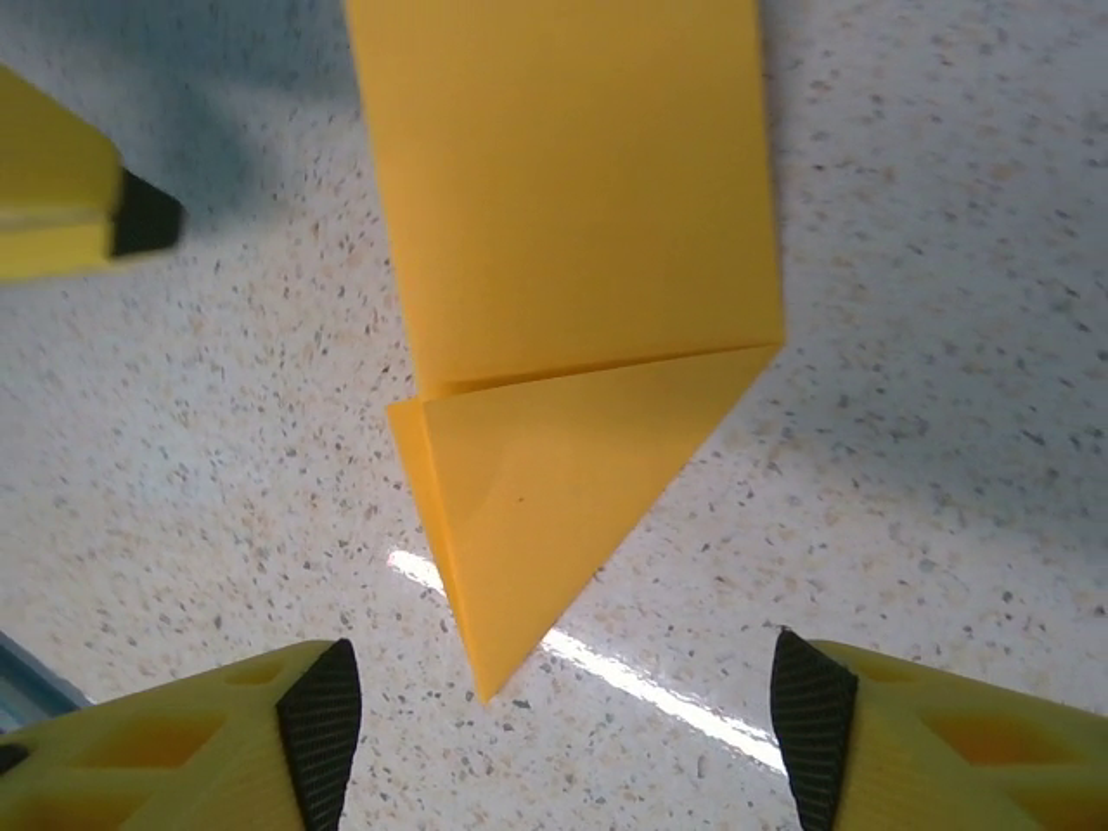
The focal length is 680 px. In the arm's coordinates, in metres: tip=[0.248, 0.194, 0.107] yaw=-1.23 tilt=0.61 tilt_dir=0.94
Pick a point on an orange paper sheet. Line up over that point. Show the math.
Orange paper sheet: at (572, 151)
Going straight down, the gripper lands at: (697, 559)
Gap right in the image: about -0.023 m
Gap up in the image: about 0.104 m
Image right, in the arm's axes = (cos(yaw), sin(yaw)) = (cos(-1.23), sin(-1.23)) = (0.334, -0.942)
Image up, in the arm's axes = (-sin(yaw), cos(yaw)) = (0.942, 0.334)
Move = gap right * image right + gap up * image up = -0.023 * (0.334, -0.942) + 0.104 * (0.942, 0.334) = (0.090, 0.056) m
Goal = tip + move = (0.248, 0.194) + (0.090, 0.056) = (0.338, 0.250) m
Distance to move = sqrt(0.090^2 + 0.056^2) = 0.106 m
Lined up already (within 0.02 m)? 0.106 >= 0.02, so no
